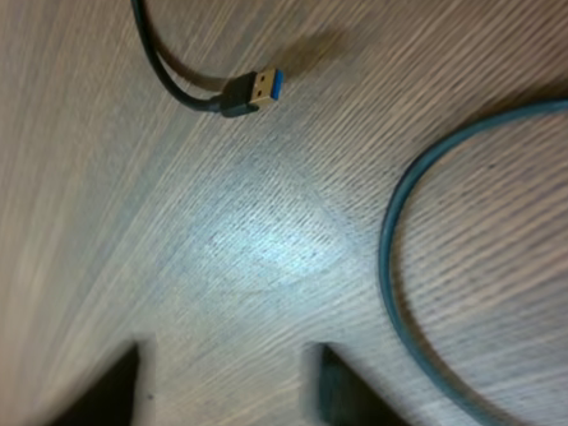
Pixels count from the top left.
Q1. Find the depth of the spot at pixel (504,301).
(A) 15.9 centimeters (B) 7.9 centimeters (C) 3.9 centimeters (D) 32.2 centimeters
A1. (A) 15.9 centimeters

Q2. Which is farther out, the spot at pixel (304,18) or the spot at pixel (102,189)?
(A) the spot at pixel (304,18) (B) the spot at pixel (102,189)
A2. (B) the spot at pixel (102,189)

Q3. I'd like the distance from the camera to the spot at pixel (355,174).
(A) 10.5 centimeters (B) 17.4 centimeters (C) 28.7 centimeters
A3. (B) 17.4 centimeters

